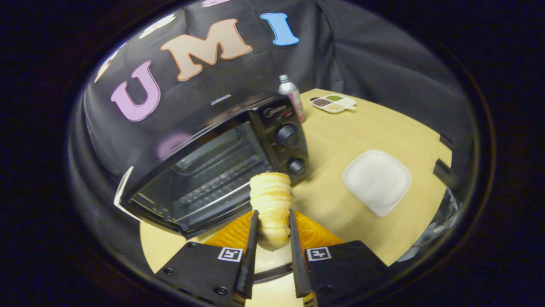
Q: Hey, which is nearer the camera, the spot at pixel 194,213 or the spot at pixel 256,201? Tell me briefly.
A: It's the spot at pixel 256,201.
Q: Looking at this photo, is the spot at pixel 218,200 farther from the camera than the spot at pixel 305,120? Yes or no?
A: no
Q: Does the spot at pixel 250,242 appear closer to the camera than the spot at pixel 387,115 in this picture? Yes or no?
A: yes
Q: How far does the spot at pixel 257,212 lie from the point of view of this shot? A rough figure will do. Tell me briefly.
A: The camera is 127 mm from the spot at pixel 257,212.
